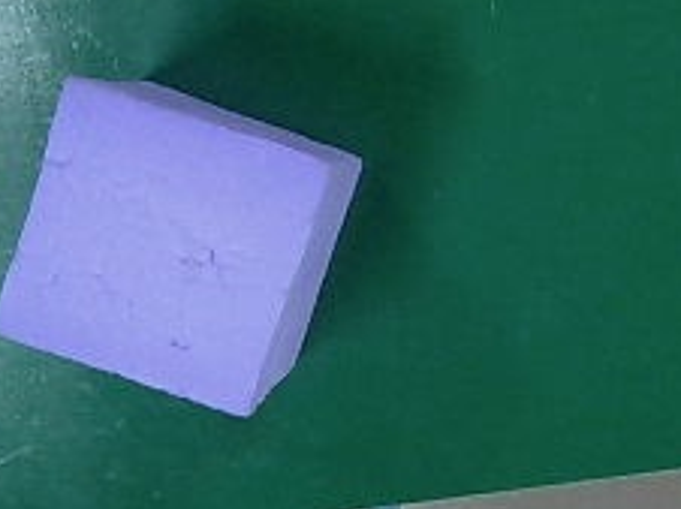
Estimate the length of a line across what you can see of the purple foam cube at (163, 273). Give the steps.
Physical size: about 6.7 cm
Edges: (128, 379), (218, 110)
Size in the image = sqrt((218 - 128)^2 + (379 - 110)^2) = 284 px
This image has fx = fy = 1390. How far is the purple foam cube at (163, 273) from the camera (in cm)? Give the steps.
Distance from the camera = focal length * physical size / size in the image = 1390 * 6.7 / 284 = 32.8 cm
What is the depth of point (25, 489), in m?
0.363
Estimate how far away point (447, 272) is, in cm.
35.6
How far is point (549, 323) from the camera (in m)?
0.358
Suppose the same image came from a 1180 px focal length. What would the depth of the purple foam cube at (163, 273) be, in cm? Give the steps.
Distance from the camera = focal length * physical size / size in the image = 1180 * 6.7 / 284 = 27.8 cm
